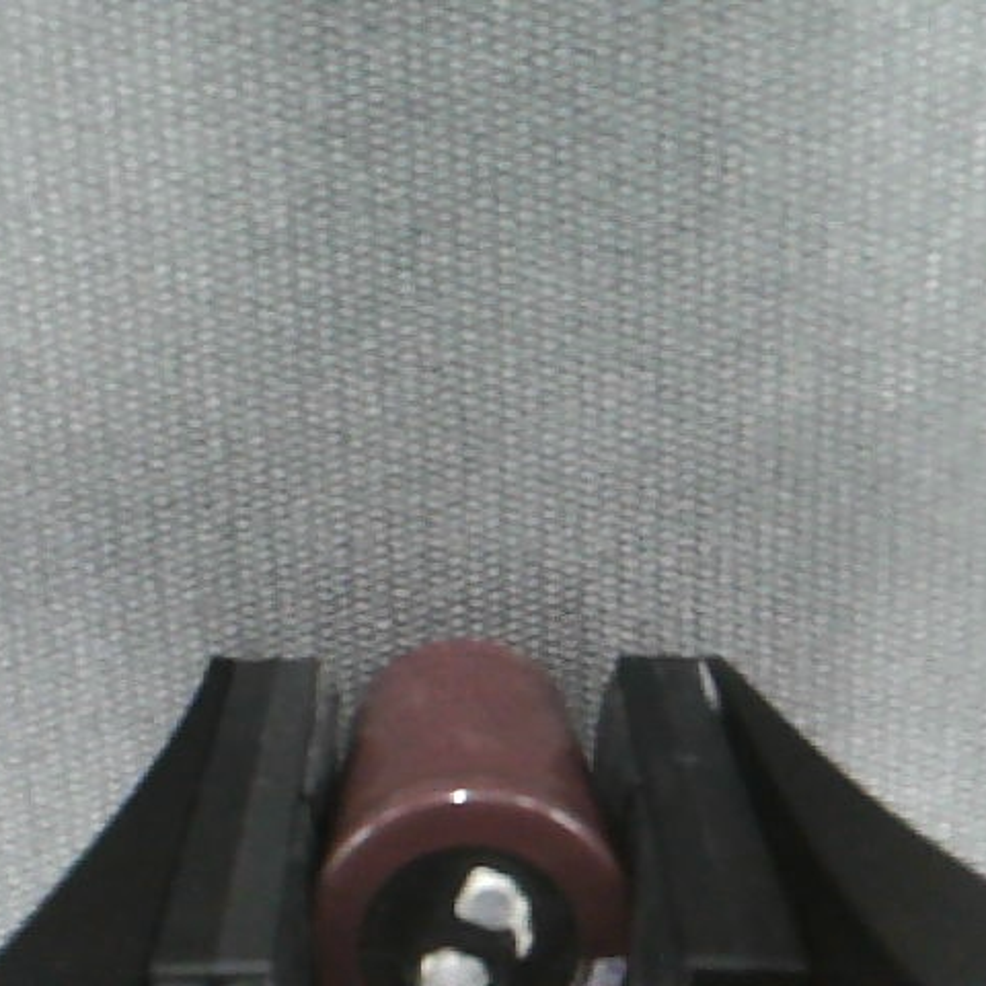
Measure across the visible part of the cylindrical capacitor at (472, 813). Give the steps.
Real size ~ 2.4 cm
Opposite edges: (337, 813), (598, 813)
Size in the image = 598 - 337 = 261 px
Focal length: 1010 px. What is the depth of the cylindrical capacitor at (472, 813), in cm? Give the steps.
Depth = focal length * real size / size in the image = 1010 * 2.4 / 261 = 9.3 cm
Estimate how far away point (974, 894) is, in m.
0.071
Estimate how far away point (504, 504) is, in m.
0.132
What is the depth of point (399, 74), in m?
0.122
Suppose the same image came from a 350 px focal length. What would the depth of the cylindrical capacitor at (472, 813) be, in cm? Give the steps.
Depth = focal length * real size / size in the image = 350 * 2.4 / 261 = 3.2 cm
